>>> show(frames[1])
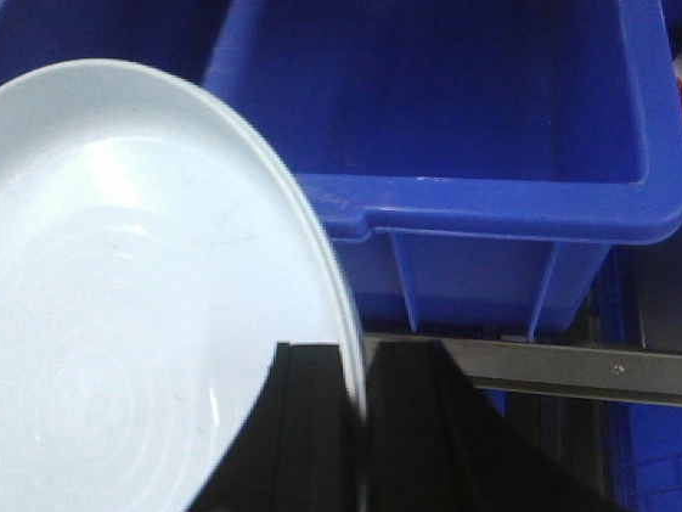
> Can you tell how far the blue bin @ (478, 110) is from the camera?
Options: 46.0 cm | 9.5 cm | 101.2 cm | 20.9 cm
46.0 cm
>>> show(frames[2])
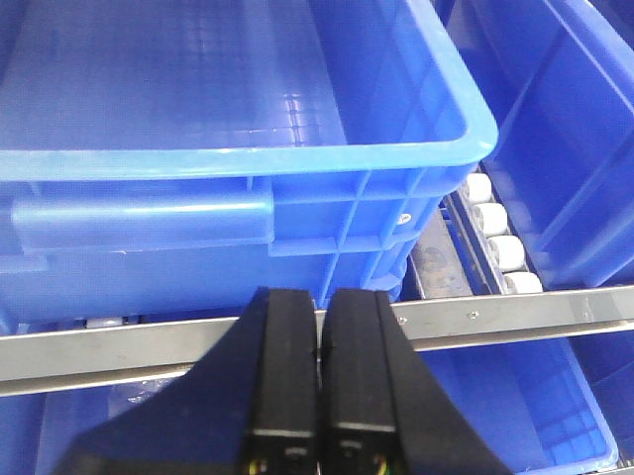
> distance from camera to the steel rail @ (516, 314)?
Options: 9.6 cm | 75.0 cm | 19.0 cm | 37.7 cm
37.7 cm
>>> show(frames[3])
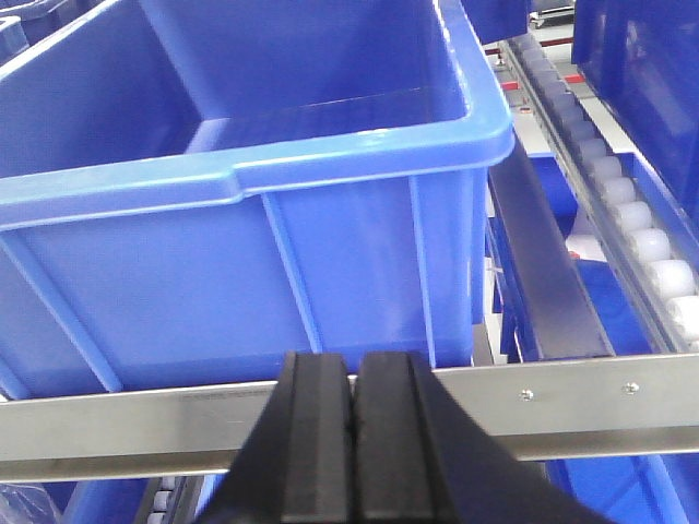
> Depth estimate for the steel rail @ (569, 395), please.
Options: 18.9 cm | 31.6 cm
31.6 cm
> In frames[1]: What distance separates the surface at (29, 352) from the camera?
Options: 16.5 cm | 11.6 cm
16.5 cm
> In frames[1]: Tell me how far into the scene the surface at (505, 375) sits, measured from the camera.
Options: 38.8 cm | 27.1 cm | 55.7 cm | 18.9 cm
38.8 cm
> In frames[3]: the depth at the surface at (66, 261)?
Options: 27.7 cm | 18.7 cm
27.7 cm
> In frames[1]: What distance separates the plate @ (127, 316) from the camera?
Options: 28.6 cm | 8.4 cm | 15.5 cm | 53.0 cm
15.5 cm
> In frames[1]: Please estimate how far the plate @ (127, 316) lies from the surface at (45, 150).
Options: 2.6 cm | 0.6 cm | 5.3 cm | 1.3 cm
5.3 cm
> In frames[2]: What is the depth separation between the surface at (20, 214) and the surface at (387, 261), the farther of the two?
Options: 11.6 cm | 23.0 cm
11.6 cm
